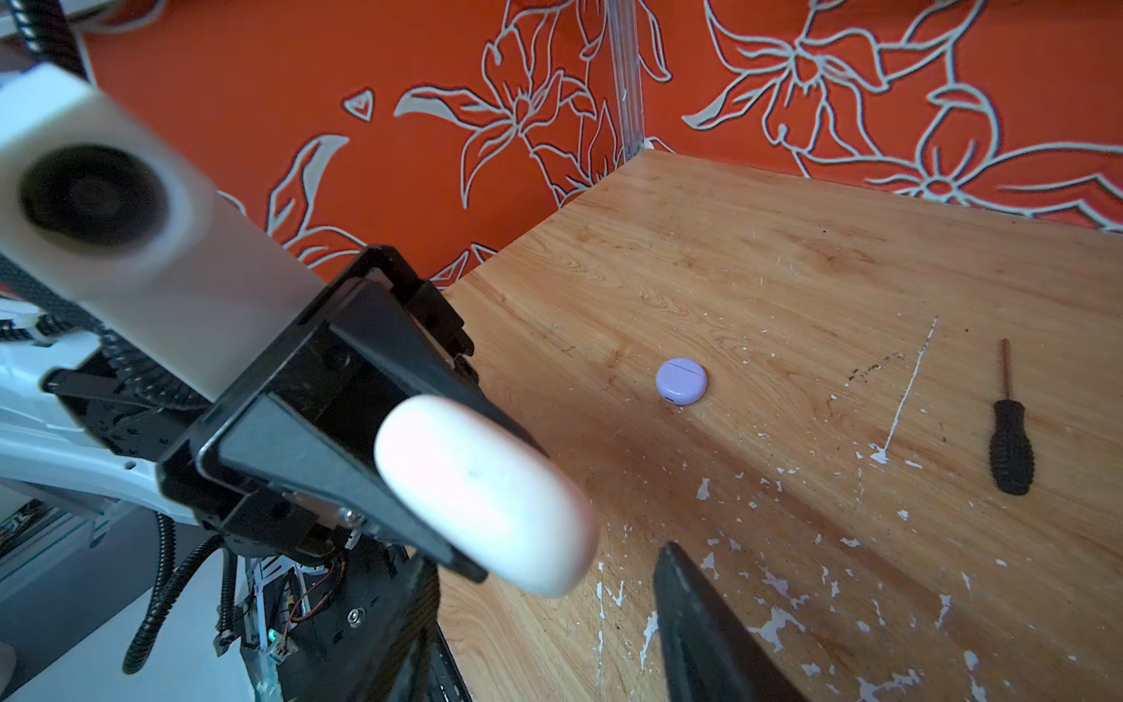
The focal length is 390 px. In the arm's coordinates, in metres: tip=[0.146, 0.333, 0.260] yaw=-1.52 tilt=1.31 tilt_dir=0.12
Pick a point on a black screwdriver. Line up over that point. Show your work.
Black screwdriver: pixel (1012, 451)
Spot straight below the gripper: (544, 564)
Gap right in the picture ≈ 0.283 m
Gap up in the picture ≈ 0.119 m
Picture right, in the arm's axes = (cos(yaw), sin(yaw)) = (cos(-1.52), sin(-1.52)) = (0.051, -0.999)
Picture up, in the arm's axes = (-sin(yaw), cos(yaw)) = (0.999, 0.051)
Move = gap right × picture right + gap up × picture up = 0.283 × (0.051, -0.999) + 0.119 × (0.999, 0.051) = (0.133, -0.277) m
Goal = tip + move = (0.146, 0.333) + (0.133, -0.277) = (0.279, 0.056) m
Length of the move = √(0.133² + (-0.277)²) = 0.307 m
Lined up before the move (within 0.02 m)? 0.307 ≥ 0.02, so no
